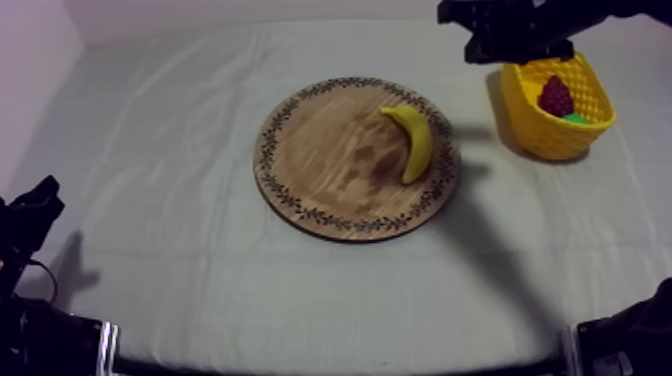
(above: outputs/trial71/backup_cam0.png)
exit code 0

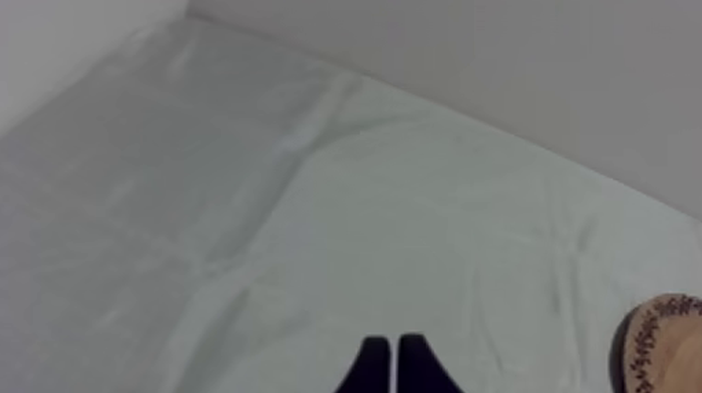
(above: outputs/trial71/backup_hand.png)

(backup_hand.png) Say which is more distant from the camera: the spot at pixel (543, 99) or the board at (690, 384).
the spot at pixel (543, 99)
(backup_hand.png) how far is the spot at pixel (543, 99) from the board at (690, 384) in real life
about 339mm
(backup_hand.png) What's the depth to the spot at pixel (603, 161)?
about 571mm
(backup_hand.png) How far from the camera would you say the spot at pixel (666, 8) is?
about 453mm
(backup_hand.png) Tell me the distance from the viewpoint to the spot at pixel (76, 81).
about 470mm
